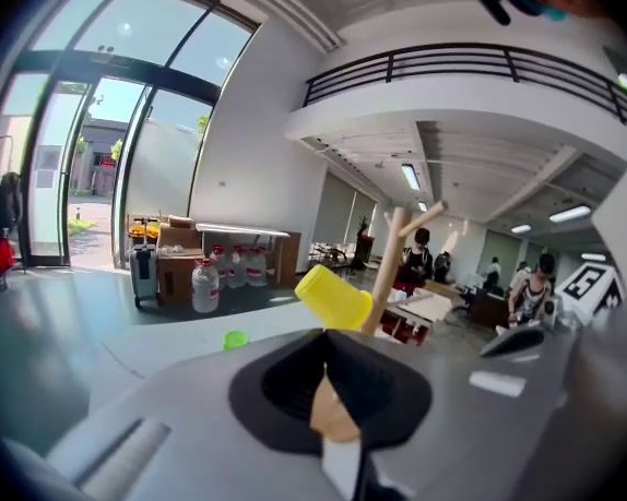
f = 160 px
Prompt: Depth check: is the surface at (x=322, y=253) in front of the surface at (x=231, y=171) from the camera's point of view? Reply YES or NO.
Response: NO

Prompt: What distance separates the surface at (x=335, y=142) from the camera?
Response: 2.75 metres

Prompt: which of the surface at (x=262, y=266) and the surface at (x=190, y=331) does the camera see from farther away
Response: the surface at (x=262, y=266)

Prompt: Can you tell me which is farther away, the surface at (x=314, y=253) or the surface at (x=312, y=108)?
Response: the surface at (x=314, y=253)

